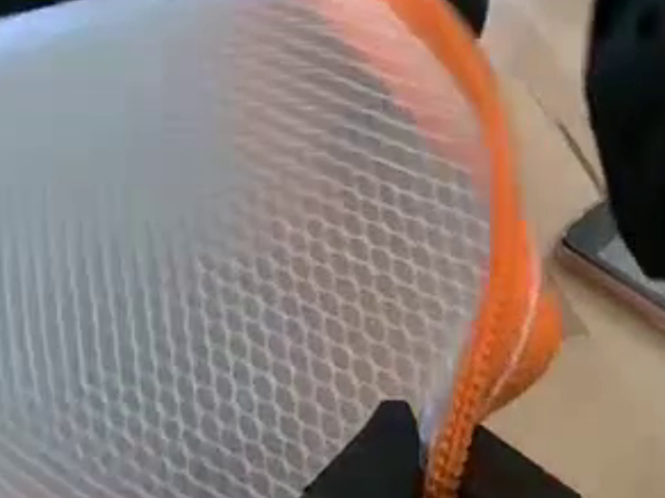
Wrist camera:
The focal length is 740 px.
1. Give me the range from the camera to the spot at (604, 474). (Unit: centimetres)
25.9 cm
2. If you measured from the camera, would the spot at (511, 1) or the spot at (297, 233) be closer?
the spot at (297, 233)
3. Roughly how far is the spot at (297, 233) from the spot at (415, 333) in the actual scene, in centimetres?
3.3 cm
4. what depth is the spot at (158, 142) at
(Unit: centimetres)
17.3 cm
